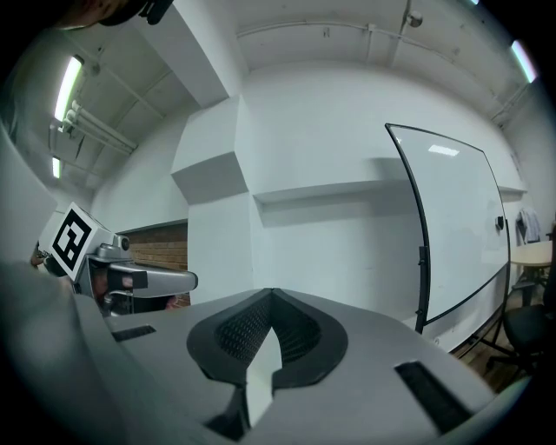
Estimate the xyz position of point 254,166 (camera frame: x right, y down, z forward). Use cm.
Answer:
(-12.0, -31.4, 67.2)

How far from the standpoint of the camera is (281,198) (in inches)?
28.99

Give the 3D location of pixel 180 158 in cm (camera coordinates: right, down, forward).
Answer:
(-52.5, -36.1, 58.1)

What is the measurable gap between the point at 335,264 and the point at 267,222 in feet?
1.502

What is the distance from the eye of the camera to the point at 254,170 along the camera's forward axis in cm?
66.6

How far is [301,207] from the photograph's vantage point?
750mm

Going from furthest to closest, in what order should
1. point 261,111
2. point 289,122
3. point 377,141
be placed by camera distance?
point 261,111
point 289,122
point 377,141

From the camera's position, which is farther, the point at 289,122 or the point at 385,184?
the point at 289,122

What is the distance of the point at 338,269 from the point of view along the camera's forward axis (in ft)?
2.142

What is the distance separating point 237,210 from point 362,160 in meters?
0.683

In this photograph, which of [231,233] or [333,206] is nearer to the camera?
[231,233]

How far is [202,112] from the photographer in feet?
2.081

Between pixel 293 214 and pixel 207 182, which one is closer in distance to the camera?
pixel 207 182

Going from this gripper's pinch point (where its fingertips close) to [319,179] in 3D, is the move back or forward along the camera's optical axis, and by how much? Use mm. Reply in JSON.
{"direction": "forward", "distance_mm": 486}

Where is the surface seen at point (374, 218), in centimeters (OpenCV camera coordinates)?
(56.1, -3.3, 64.7)

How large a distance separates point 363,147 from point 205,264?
1.042 m

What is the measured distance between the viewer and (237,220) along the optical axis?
61.2 cm

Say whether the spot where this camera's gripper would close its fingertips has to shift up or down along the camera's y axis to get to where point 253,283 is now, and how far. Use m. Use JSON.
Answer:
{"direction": "down", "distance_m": 0.208}

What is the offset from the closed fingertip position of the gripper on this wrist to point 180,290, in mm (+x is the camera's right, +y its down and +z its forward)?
(-106, 25, 19)

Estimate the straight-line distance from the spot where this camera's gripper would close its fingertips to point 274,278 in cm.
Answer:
66.3

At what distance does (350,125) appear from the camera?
0.607 m

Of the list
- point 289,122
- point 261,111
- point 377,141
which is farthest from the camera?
point 261,111

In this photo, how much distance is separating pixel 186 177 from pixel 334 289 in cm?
99.3

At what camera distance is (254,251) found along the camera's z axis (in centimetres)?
59.8

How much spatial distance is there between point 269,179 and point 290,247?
1.255ft

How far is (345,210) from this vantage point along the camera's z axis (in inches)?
27.22

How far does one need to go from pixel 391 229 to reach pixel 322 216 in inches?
16.51
